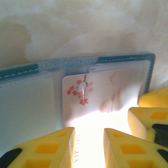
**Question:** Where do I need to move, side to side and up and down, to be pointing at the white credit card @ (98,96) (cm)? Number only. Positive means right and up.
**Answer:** (0.7, 1.2)

